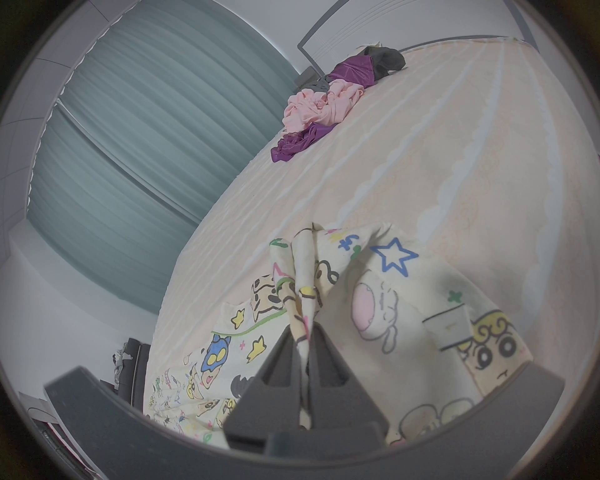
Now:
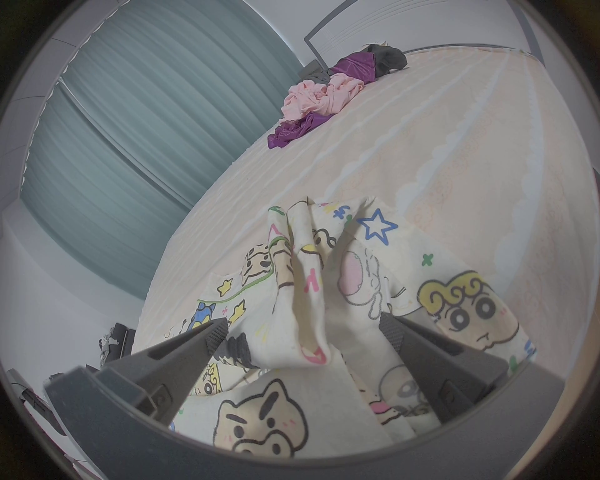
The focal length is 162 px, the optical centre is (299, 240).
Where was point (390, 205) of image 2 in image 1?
[410, 233]
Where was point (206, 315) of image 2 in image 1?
[222, 348]
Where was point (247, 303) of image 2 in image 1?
[266, 340]
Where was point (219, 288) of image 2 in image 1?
[233, 319]
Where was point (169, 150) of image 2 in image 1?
[173, 166]
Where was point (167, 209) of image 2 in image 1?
[174, 224]
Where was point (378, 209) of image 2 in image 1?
[395, 238]
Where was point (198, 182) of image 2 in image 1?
[204, 196]
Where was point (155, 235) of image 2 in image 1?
[164, 250]
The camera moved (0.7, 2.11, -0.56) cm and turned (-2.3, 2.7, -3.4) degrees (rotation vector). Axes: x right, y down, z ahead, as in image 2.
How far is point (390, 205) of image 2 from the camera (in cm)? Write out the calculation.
Match in image 1: (410, 233)
Lens distortion: too large to triangulate
Estimated depth ≈ 10.9 cm
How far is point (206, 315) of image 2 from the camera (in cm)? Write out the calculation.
Match in image 1: (222, 348)
Lens distortion: too large to triangulate
Estimated depth ≈ 14.1 cm
